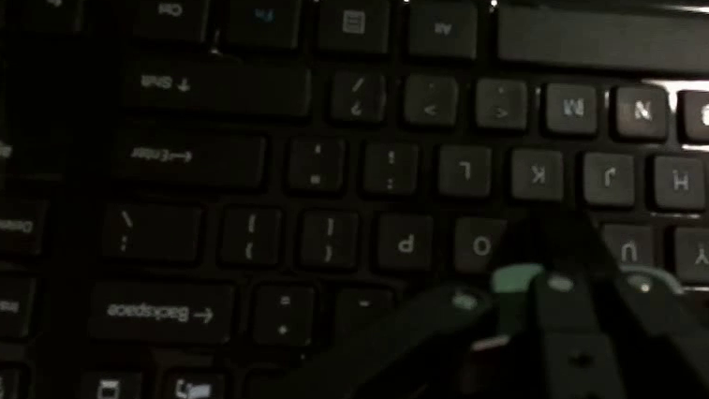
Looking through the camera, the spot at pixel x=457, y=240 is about 17.0 cm away.
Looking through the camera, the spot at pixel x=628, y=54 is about 17.9 cm away.
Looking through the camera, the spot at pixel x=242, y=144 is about 17.7 cm away.
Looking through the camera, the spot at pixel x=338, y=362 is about 10.6 cm away.
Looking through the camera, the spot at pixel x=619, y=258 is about 16.8 cm away.
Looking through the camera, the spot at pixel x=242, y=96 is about 17.9 cm away.
